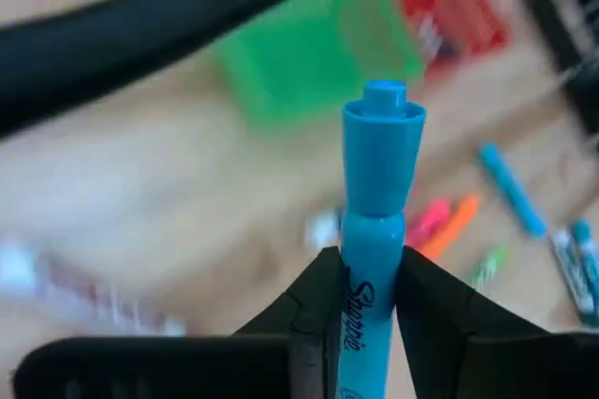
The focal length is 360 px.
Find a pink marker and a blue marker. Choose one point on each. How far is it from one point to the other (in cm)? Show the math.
Pink marker: at (429, 220), depth ≈ 30.8 cm
Blue marker: at (508, 184), depth ≈ 38.7 cm
Difference across the image ≈ 11.1 cm
Depth difference = 38.7 - 30.8 = 7.9 cm
Straight-line distance = √(difference across the image² + depth difference²) = √(11.1² + 7.9²) = 13.6 cm
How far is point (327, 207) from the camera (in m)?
0.277
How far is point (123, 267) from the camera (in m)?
0.198
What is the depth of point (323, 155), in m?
0.287
